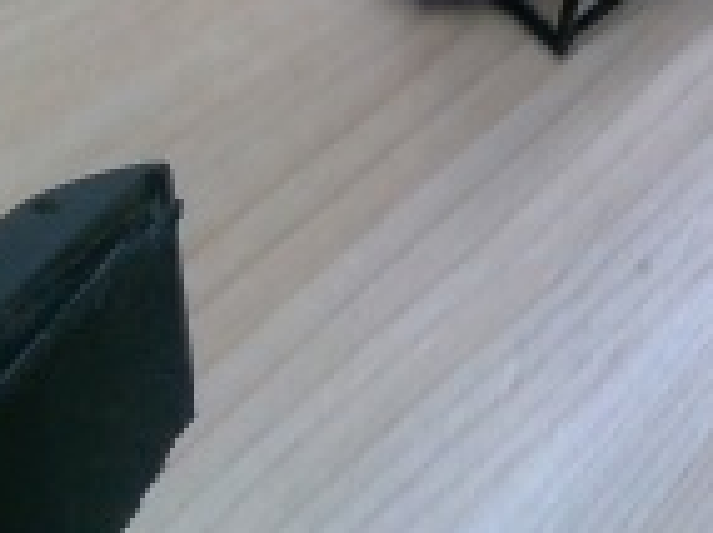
> Taking the spot at pixel (710, 196) as the closer one, how much farther is the spot at pixel (152, 117)? Tell me briefly.
Something like 33 mm.
> Now find how far the spot at pixel (276, 515) is from the spot at pixel (311, 291). Answer in a sentence.
That's roughly 42 mm.
> How far into the scene is the spot at pixel (531, 505), counting from the camera? Tell me briefly.
Close to 192 mm.
> does the camera sit more than 92 mm from the spot at pixel (371, 341)
(yes/no)
Yes
